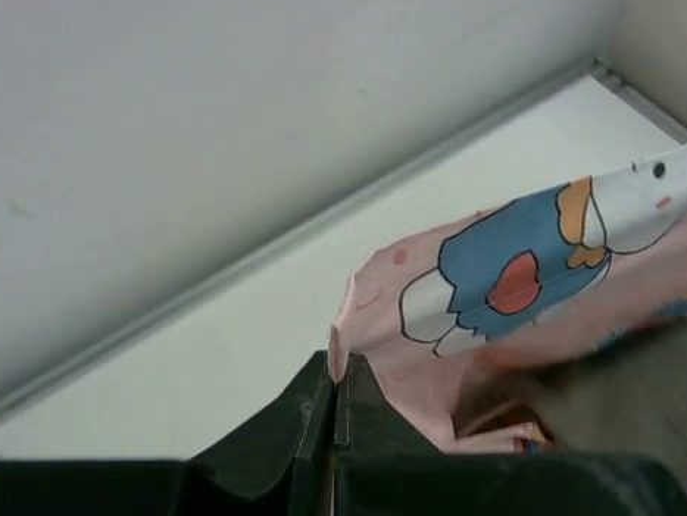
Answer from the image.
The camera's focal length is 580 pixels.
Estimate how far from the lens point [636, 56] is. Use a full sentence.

In camera coordinates, point [636, 56] has a depth of 38.3 in.

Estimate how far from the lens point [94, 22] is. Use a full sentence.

In camera coordinates, point [94, 22] has a depth of 18.1 in.

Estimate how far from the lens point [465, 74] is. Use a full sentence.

In camera coordinates, point [465, 74] has a depth of 31.9 in.

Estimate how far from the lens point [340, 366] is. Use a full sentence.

In camera coordinates, point [340, 366] has a depth of 5.1 in.

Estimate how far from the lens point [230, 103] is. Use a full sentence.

In camera coordinates, point [230, 103] has a depth of 23.5 in.

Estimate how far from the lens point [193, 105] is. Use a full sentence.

In camera coordinates, point [193, 105] has a depth of 22.5 in.

